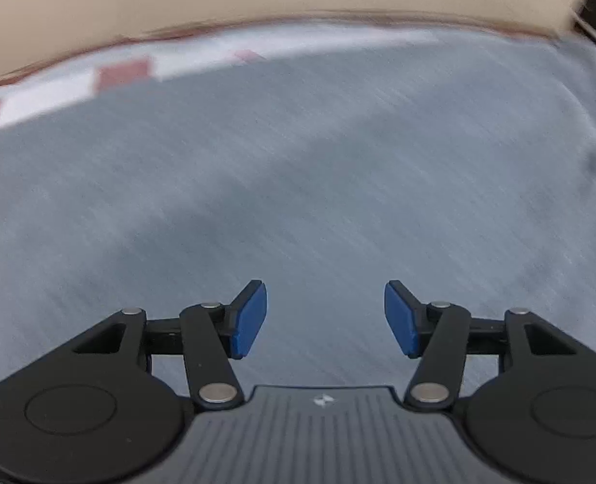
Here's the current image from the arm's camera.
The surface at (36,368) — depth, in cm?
6.2
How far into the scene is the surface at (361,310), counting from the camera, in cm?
22.8
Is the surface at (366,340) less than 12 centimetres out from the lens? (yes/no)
no
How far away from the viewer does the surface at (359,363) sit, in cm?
21.7
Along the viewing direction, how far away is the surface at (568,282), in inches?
9.9
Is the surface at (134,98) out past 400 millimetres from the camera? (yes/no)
no
